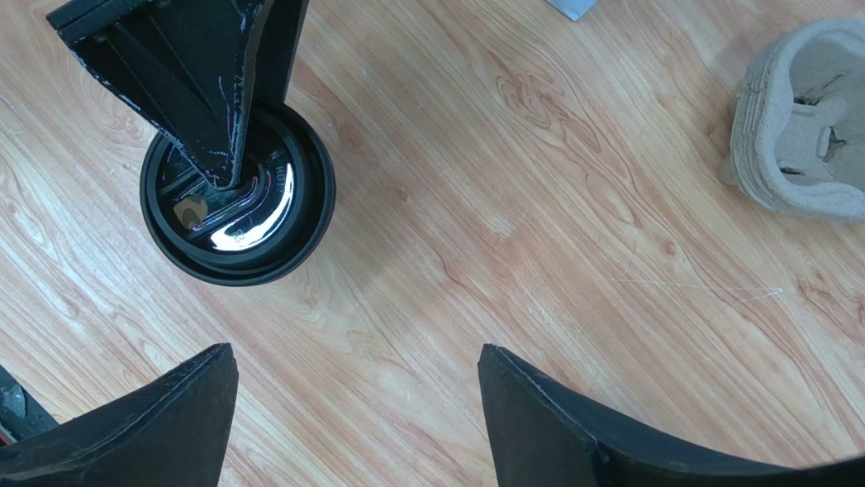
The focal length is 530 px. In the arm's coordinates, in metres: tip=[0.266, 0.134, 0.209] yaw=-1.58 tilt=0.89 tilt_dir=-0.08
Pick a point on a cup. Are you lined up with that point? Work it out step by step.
Cup: at (278, 242)
Going straight down, the gripper lands at: (336, 323)
Offset right in the image ≈ -0.028 m
Offset up in the image ≈ 0.041 m
Image right, in the arm's axes = (cos(yaw), sin(yaw)) = (cos(-1.58), sin(-1.58)) = (-0.009, -1.000)
Image up, in the arm's axes = (-sin(yaw), cos(yaw)) = (1.000, -0.009)
Move = offset right × image right + offset up × image up = -0.028 × (-0.009, -1.000) + 0.041 × (1.000, -0.009) = (0.041, 0.028) m
Target = tip + move = (0.266, 0.134) + (0.041, 0.028) = (0.307, 0.162) m
Distance to move = √(0.041² + 0.028²) = 0.050 m
Lined up (within 0.02 m)? 0.050 ≥ 0.02, so no
